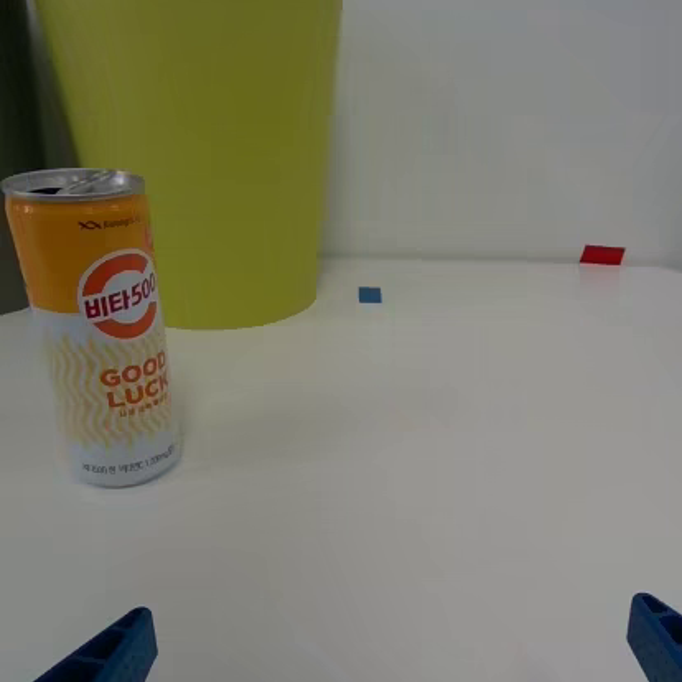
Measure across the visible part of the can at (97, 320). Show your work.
True size ~ 13.7 cm
Edges: (70, 170), (127, 484)
Apparent size = sqrt((127 - 70)**2 + (484 - 170)**2) = 319 px
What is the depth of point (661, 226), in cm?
64.4
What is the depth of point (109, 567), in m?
0.256
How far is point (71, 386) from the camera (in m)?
0.270
